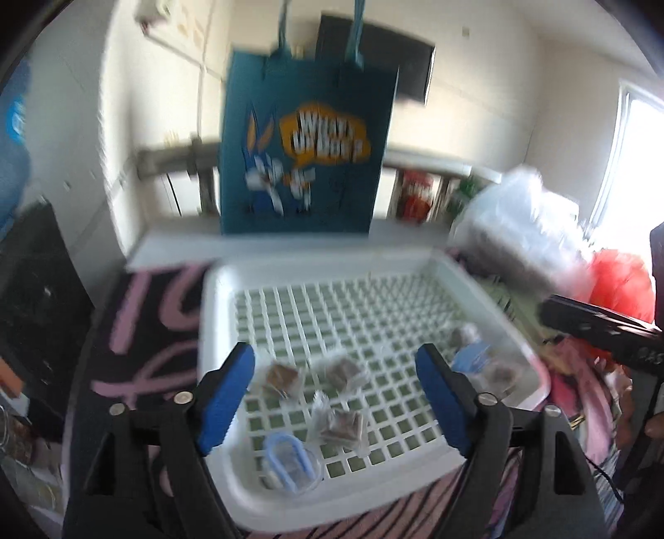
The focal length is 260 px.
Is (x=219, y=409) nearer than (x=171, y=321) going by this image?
Yes

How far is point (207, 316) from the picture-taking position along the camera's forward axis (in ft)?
0.66

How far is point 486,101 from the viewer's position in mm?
1327

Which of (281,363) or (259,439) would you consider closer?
(259,439)

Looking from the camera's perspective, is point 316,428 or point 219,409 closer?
point 219,409

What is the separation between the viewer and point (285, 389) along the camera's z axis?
0.17 metres

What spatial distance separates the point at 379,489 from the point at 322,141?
1.351 ft

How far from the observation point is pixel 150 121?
33.7 cm

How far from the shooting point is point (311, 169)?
0.37 meters

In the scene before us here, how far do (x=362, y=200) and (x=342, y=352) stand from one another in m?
0.27

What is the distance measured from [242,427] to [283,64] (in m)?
0.42

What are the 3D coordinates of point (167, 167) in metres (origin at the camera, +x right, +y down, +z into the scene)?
(-0.296, -0.198, 0.351)

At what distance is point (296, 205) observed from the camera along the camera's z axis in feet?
1.29

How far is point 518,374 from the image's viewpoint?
214 mm

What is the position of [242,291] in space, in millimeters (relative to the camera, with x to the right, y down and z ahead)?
(-100, 14, 267)

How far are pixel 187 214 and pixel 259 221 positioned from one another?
0.559 feet

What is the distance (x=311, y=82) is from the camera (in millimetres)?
288

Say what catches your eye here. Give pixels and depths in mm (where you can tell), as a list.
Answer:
- teal bag (307,141): 342 mm
- white basket (216,307): 211 mm
- small clear packets (340,423)
